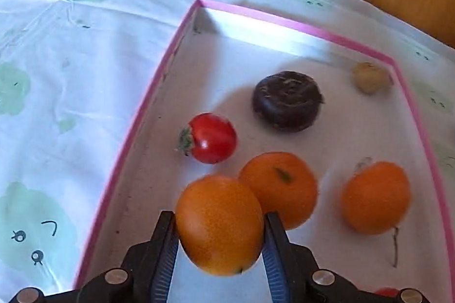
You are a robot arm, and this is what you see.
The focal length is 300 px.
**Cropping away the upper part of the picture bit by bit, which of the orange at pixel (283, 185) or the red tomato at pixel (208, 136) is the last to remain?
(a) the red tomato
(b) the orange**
b

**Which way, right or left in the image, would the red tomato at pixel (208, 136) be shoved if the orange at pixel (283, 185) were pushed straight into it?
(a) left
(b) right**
a

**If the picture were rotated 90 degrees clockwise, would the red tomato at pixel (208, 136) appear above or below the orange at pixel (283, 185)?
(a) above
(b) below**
a

